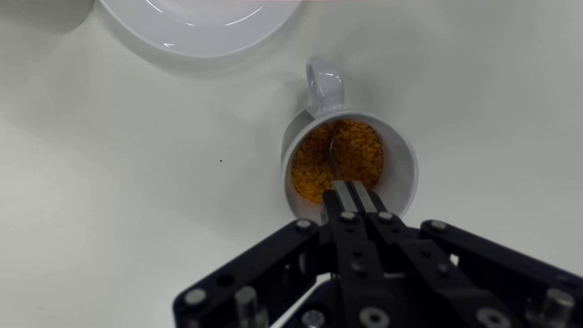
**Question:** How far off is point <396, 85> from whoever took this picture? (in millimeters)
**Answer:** 284mm

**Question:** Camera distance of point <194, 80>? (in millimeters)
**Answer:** 278mm

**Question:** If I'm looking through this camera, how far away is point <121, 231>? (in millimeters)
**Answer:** 312mm

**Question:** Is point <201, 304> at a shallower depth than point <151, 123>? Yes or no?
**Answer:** yes

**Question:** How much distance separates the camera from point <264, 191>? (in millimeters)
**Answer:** 306mm

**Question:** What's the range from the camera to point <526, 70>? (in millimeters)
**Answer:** 283mm

